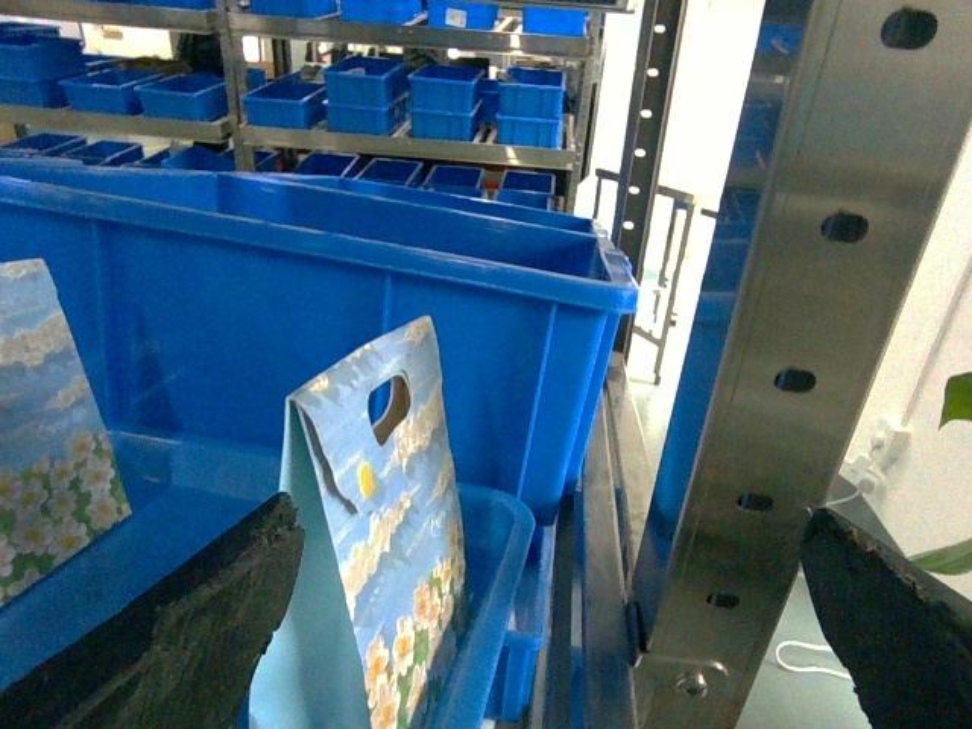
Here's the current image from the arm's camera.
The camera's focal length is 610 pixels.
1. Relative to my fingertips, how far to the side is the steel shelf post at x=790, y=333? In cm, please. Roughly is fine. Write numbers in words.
right by eight centimetres
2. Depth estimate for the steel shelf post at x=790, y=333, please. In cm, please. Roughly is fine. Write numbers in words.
nineteen centimetres
